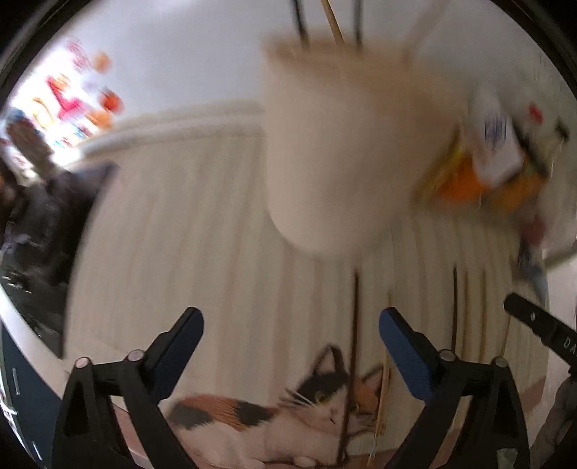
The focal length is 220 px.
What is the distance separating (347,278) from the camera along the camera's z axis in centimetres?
25.7

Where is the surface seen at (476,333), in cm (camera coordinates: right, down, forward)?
(27.8, 14.0, 24.3)

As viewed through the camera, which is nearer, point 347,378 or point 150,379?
point 150,379

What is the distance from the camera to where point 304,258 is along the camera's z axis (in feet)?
0.864

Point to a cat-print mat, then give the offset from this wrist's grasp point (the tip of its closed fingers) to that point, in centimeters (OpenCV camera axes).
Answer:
(289, 415), offset (-1.1, 15.9, 6.6)

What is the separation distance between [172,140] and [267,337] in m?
0.367

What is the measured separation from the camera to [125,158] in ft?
1.034

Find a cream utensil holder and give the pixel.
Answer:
(335,152)

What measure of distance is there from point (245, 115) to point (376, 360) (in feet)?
1.335

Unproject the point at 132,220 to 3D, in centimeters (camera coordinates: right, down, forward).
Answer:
(-25.9, -3.6, 27.3)

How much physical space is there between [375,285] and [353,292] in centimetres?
3.1

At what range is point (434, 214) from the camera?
306 millimetres

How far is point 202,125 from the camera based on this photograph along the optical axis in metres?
0.331

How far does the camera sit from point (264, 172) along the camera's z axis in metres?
0.300

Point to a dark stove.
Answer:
(43, 224)

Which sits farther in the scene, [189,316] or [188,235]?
[188,235]

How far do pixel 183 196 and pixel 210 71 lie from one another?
204mm

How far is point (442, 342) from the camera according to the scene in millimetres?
238

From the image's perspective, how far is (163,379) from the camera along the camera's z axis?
0.199 ft

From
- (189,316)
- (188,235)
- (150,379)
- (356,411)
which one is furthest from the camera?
(188,235)

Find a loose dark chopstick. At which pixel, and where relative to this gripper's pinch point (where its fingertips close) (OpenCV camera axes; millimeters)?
(355, 325), offset (65, 58, 106)
